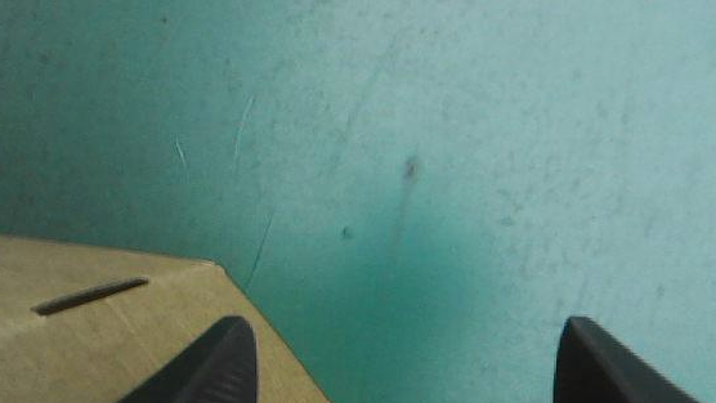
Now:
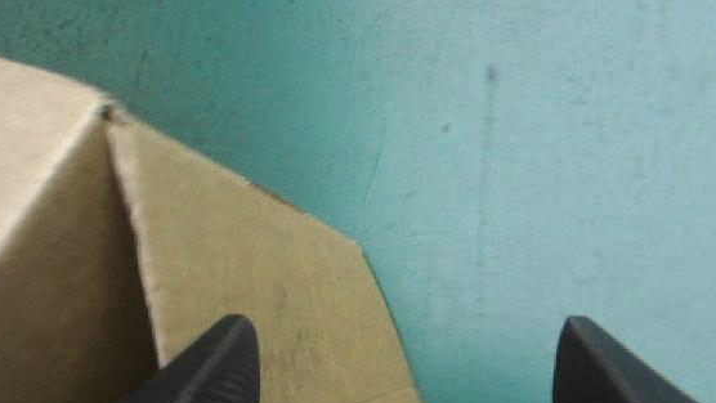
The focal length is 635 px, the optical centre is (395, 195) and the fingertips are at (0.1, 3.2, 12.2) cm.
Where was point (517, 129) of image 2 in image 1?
[429, 246]
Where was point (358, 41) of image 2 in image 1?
[249, 95]
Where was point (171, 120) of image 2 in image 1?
out of view
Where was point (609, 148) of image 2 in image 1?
[530, 285]
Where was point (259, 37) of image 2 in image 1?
[115, 66]
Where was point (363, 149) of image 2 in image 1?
[241, 244]
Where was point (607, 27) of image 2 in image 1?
[557, 131]
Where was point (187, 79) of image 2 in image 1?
[13, 112]
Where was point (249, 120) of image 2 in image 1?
[94, 181]
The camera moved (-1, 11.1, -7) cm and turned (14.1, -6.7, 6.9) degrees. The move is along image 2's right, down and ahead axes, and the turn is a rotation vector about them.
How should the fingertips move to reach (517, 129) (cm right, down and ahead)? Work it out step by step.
In image 1: (429, 246)
Lens distortion: small
With the camera's turn undone = (429, 246) rotated by (-14.1, 6.7, -6.9) degrees = (524, 402)
Disparity in y = 402 - 129 = 273 px
Pixels from centre = 402 - 195 = 207 px
Depth = (focal length * move down - pixels from centre * move ahead) / disparity = (635 * 11.1 - 207 * (-7)) / 273 = (7048.5 - (-1449)) / 273 = 8497.5 / 273 = 31.1 cm
Right of the camera = (x - centre x) * depth / focal length = (517 - 395) * 31.1 / 635 = 6.0 cm
Down from the camera = (y - centre y) * depth / focal length = (129 - 195) * 31.1 / 635 = -3.2 cm
From the fingertips = (right, down, depth) - fingertips = (6.0, -3.2, 31.1) - (0.1, 3.2, 12.2) = (5.9, -6.4, 18.9) cm
Would the fingertips close on that exact spot? no
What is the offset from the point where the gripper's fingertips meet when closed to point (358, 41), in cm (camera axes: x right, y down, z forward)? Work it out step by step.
In image 1: (249, 95)
Lens distortion: small
With the camera's turn undone = (249, 95) rotated by (-14.1, 6.7, -6.9) degrees = (325, 266)
Disparity in y = 266 - 41 = 225 px
Pixels from centre = 266 - 195 = 71 px
Depth = (focal length * move down - pixels from centre * move ahead) / disparity = (635 * 11.1 - 71 * (-7)) / 225 = (7048.5 - (-497)) / 225 = 7545.5 / 225 = 33.5 cm
Right of the camera = (x - centre x) * depth / focal length = (358 - 395) * 33.5 / 635 = -2.0 cm
Down from the camera = (y - centre y) * depth / focal length = (41 - 195) * 33.5 / 635 = -8.1 cm
From the fingertips = (right, down, depth) - fingertips = (-2.0, -8.1, 33.5) - (0.1, 3.2, 12.2) = (-2.1, -11.3, 21.3) cm
Would the fingertips close on that exact spot? no
